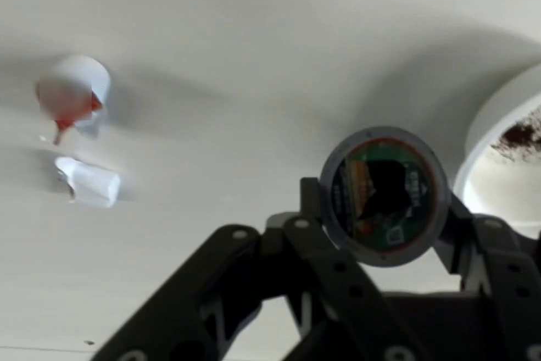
Measured in 3D, the distance from the tipped white cup seen at [94, 184] to the round coffee pod seen at [382, 240] is 224 mm.
The estimate for the length of the tipped white cup seen at [94, 184] is 42 mm.
For the tipped white cup seen at [94, 184] versus the round coffee pod, the deeper object is the tipped white cup.
A grasp on the tipped white cup seen at [94, 184] requires a jaw opening of about 28 mm.
From the viewpoint of this photo, the small white cup seen at [91, 72] is 230 mm away.
